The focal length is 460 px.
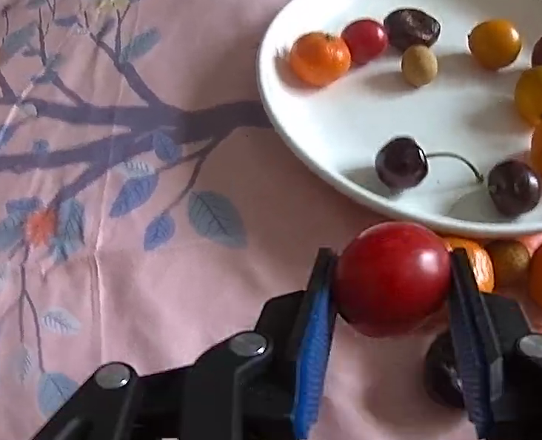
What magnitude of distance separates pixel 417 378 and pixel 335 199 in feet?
0.34

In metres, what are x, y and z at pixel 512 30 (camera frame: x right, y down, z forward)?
(0.163, -0.130, 0.261)

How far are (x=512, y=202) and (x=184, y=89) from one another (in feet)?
0.73

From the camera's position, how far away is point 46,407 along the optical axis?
195 millimetres

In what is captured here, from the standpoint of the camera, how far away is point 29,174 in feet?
0.91

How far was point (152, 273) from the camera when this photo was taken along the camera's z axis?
23.2 cm

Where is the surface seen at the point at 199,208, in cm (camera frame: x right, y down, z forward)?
(-4.0, -0.5, 25.2)

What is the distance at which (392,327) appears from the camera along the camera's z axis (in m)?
0.11

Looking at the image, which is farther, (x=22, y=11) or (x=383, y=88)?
(x=22, y=11)

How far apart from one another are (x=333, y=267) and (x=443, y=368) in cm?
9.2

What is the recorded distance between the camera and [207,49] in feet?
1.06

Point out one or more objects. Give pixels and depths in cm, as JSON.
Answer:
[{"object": "red tomato", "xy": [395, 287], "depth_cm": 10.5}]

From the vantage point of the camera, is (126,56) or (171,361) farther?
(126,56)

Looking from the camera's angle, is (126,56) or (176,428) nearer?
(176,428)

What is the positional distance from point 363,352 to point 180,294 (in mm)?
92

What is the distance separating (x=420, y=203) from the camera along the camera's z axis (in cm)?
22.9

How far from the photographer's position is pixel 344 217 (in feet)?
0.78

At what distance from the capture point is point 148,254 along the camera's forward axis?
0.780ft
